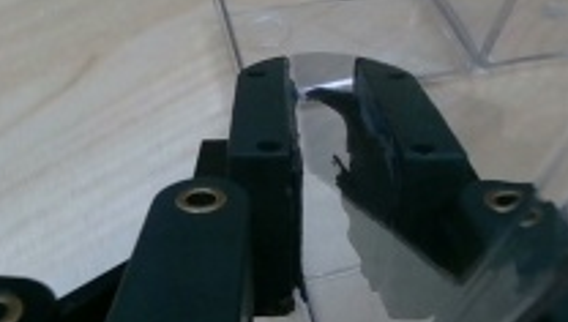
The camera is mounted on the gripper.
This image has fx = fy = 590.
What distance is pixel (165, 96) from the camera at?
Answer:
0.181m
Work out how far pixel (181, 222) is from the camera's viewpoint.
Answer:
0.072m
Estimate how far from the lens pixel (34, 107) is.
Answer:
0.177m
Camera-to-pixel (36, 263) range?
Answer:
0.150m
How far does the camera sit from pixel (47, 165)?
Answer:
0.166m
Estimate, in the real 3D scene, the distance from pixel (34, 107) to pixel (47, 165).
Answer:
0.022m
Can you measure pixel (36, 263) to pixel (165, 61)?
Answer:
0.074m
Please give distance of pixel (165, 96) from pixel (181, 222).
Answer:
0.115m
